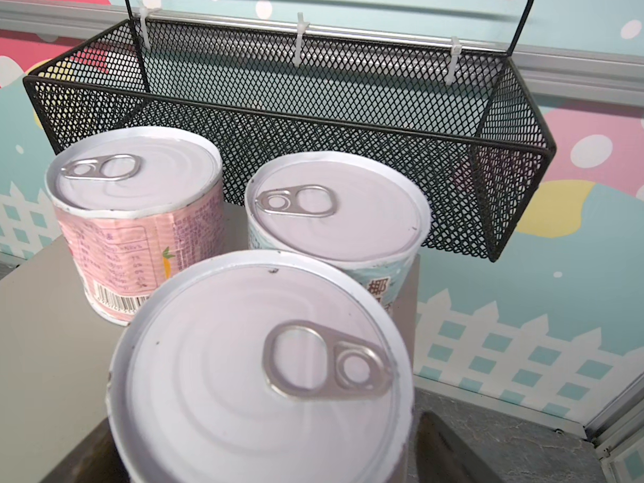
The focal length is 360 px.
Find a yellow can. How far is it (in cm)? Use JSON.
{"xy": [263, 394], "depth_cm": 7.9}
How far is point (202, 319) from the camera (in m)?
0.093
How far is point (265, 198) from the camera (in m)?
0.148
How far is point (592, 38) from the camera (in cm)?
30.6
